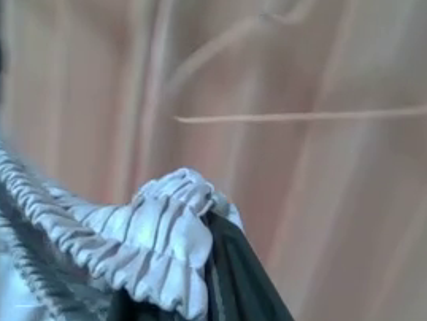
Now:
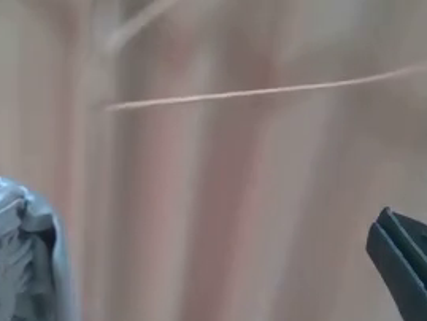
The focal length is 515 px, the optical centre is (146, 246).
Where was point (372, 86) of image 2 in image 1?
[413, 114]
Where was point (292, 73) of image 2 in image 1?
[336, 98]
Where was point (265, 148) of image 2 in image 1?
[305, 167]
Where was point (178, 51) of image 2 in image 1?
[227, 70]
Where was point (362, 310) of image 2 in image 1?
out of view
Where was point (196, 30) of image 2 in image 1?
[245, 52]
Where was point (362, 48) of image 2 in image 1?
[406, 78]
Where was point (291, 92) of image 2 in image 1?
[333, 116]
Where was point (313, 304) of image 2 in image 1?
out of view
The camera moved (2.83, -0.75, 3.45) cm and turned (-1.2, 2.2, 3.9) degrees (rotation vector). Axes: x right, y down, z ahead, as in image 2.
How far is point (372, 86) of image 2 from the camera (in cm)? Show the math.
Match in image 1: (413, 114)
Lens distortion: small
Corrected for the turn = (413, 114) rotated by (1.2, -2.2, -3.9) degrees = (380, 88)
Parallax in x = 380 - 372 = 8 px, too small to triangulate
Estimated depth: about 67.5 cm
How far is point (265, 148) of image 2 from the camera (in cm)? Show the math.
Match in image 1: (305, 167)
Lens distortion: small
Corrected for the turn = (305, 167) rotated by (1.2, -2.2, -3.9) degrees = (278, 147)
Parallax in x = 278 - 265 = 13 px
Pixels from centre = 278 - 146 = 132 px
Depth = (focal length * move right - pixels from centre * move ahead) / parallax = (515 * 2.83 - 132 * 3.45) / 13 = (1457.45 - 455.4) / 13 = 1002.05 / 13 = 77.1 cm
